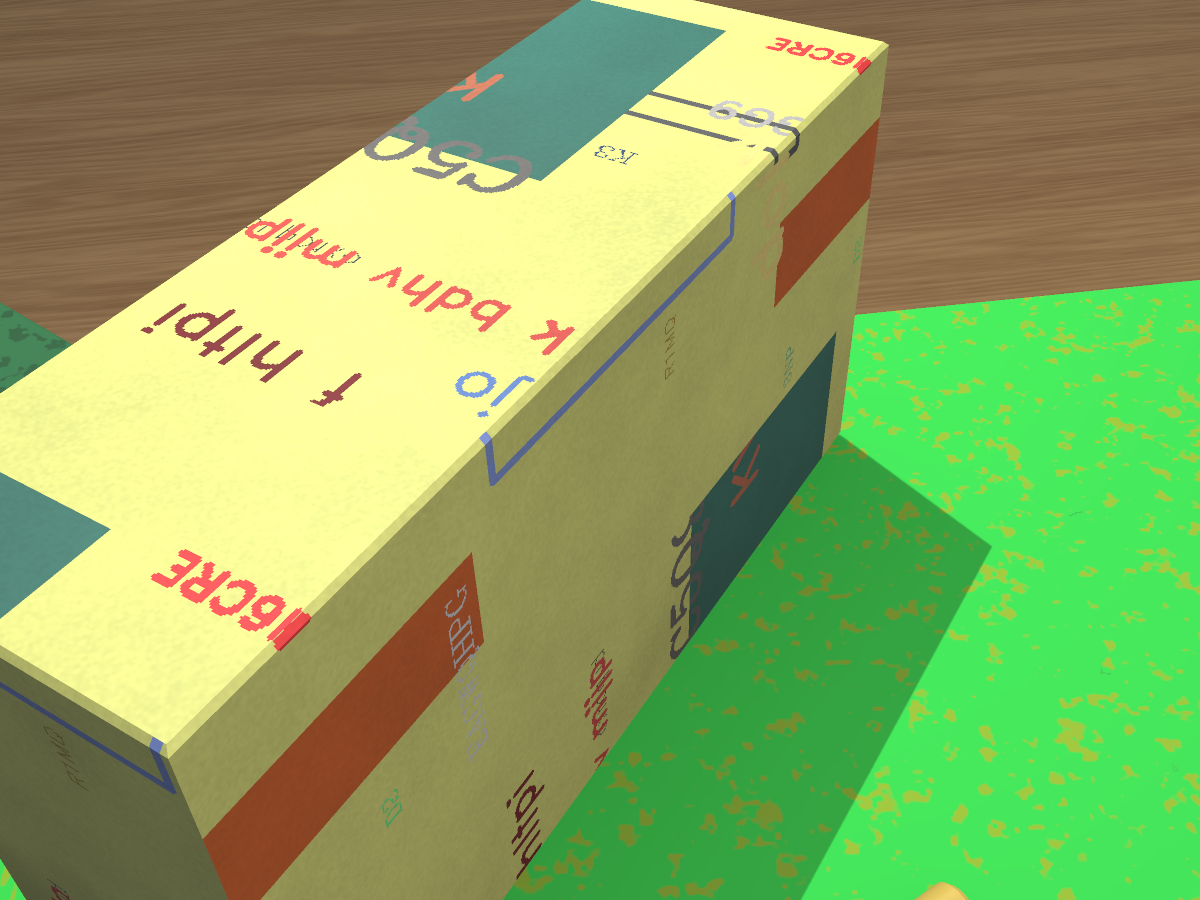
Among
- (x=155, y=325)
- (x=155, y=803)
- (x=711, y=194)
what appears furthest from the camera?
(x=711, y=194)

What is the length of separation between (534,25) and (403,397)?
2.681 meters

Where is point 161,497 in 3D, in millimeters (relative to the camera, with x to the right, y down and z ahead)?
(-50, 5, 149)

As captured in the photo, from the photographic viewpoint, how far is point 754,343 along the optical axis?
0.225 metres

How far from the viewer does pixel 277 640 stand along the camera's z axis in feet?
0.436

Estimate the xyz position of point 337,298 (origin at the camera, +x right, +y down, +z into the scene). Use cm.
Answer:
(-3.6, -2.1, 17.8)

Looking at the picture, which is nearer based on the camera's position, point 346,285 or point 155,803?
point 155,803

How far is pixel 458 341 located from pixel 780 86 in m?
0.085

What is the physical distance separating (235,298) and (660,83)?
8.6cm

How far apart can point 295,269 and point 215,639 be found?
2.66 inches

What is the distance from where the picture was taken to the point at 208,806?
13.1cm

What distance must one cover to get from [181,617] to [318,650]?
15mm

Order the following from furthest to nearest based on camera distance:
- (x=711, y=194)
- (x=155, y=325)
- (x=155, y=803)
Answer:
(x=711, y=194) → (x=155, y=325) → (x=155, y=803)

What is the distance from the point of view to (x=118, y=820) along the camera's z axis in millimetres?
145

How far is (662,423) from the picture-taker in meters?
0.201

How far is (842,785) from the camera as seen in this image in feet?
0.743

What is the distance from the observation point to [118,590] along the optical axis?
0.454ft

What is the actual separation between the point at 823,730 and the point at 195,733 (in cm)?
13.7

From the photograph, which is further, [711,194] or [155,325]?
[711,194]

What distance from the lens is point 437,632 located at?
16.1 centimetres

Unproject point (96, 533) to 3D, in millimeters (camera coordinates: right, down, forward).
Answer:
(-56, 9, 145)

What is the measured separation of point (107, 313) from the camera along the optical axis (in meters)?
1.967

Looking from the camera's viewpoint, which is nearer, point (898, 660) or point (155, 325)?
point (155, 325)
